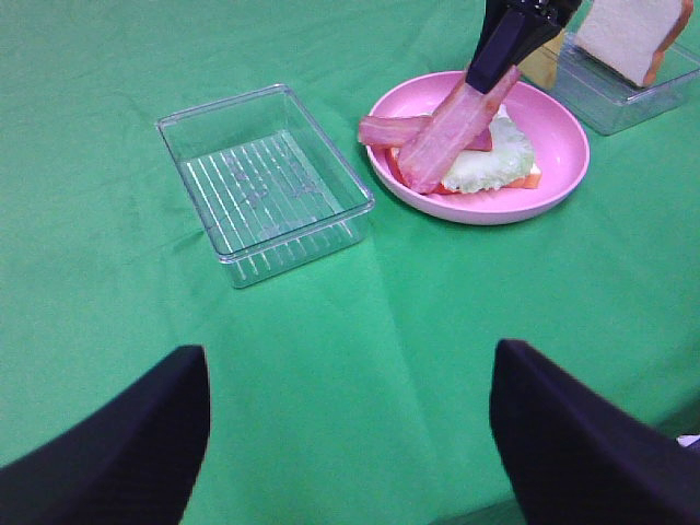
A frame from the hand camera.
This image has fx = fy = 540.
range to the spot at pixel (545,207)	18.2in
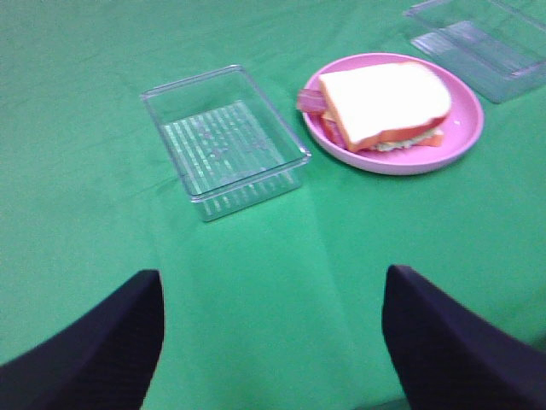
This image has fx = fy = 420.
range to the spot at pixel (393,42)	25.6in
